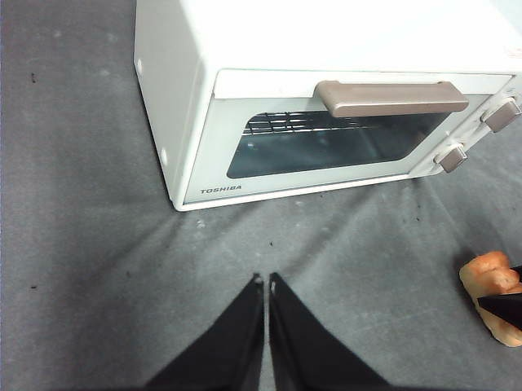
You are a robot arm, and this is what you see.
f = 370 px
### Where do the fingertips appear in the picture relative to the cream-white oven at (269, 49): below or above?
Below.

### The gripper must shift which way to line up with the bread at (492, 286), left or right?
right

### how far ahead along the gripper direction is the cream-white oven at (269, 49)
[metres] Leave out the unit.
0.135

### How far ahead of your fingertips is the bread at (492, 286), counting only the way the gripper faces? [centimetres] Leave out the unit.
24.2

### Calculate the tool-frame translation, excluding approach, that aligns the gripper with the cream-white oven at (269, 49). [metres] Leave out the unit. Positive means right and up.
[0.001, 0.077]

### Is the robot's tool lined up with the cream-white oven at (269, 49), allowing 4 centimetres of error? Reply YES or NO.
NO.

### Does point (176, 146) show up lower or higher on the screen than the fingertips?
Higher.

